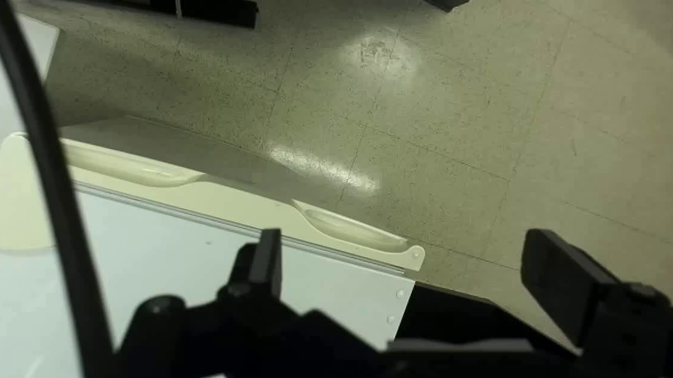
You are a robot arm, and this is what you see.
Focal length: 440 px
> Identify the one closer to the camera: the point at <368, 81> or the point at <128, 97>.
the point at <128, 97>
> Identify the one closer to the camera: the point at <444, 244> or the point at <302, 56>.
the point at <302, 56>
> Identify the one closer to the camera: the point at <306, 44> or the point at <470, 134>.
the point at <306, 44>
> camera to the point at <413, 65> distance pls
1.35m
